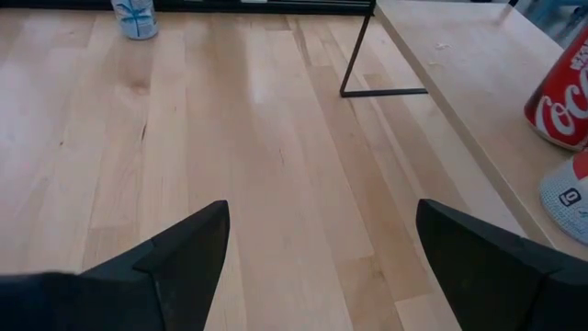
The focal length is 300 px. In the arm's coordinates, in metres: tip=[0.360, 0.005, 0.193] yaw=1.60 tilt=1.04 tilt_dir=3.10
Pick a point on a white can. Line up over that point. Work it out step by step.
White can: at (569, 195)
Spot straight below the gripper: (279, 322)
Gap right in the image ≈ 0.158 m
Gap up in the image ≈ 0.041 m
Image right, in the arm's axes = (cos(yaw), sin(yaw)) = (cos(1.60), sin(1.60)) = (-0.029, 1.000)
Image up, in the arm's axes = (-sin(yaw), cos(yaw)) = (-1.000, -0.029)
Move = gap right × image right + gap up × image up = 0.158 × (-0.029, 1.000) + 0.041 × (-1.000, -0.029) = (-0.046, 0.157) m
Target = tip + move = (0.360, 0.005) + (-0.046, 0.157) = (0.314, 0.162) m
Length of the move = √((-0.046)² + 0.157²) = 0.164 m
Lined up before moving (within 0.02 m)? 0.164 ≥ 0.02, so no
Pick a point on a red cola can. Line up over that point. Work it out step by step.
Red cola can: at (563, 97)
Spot straight below the gripper: (279, 322)
Gap right in the image ≈ 0.186 m
Gap up in the image ≈ 0.116 m
Image right, in the arm's axes = (cos(yaw), sin(yaw)) = (cos(1.60), sin(1.60)) = (-0.029, 1.000)
Image up, in the arm's axes = (-sin(yaw), cos(yaw)) = (-1.000, -0.029)
Move = gap right × image right + gap up × image up = 0.186 × (-0.029, 1.000) + 0.116 × (-1.000, -0.029) = (-0.121, 0.183) m
Target = tip + move = (0.360, 0.005) + (-0.121, 0.183) = (0.239, 0.188) m
Length of the move = √((-0.121)² + 0.183²) = 0.219 m
Lined up before moving (within 0.02 m)? 0.219 ≥ 0.02, so no
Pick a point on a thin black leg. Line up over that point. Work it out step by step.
Thin black leg: at (347, 75)
Spot straight below the gripper: (279, 322)
Gap right in the image ≈ 0.086 m
Gap up in the image ≈ 0.318 m
Image right, in the arm's axes = (cos(yaw), sin(yaw)) = (cos(1.60), sin(1.60)) = (-0.029, 1.000)
Image up, in the arm's axes = (-sin(yaw), cos(yaw)) = (-1.000, -0.029)
Move = gap right × image right + gap up × image up = 0.086 × (-0.029, 1.000) + 0.318 × (-1.000, -0.029) = (-0.320, 0.077) m
Target = tip + move = (0.360, 0.005) + (-0.320, 0.077) = (0.040, 0.082) m
Length of the move = √((-0.320)² + 0.077²) = 0.329 m
Lined up before moving (within 0.02 m)? 0.329 ≥ 0.02, so no
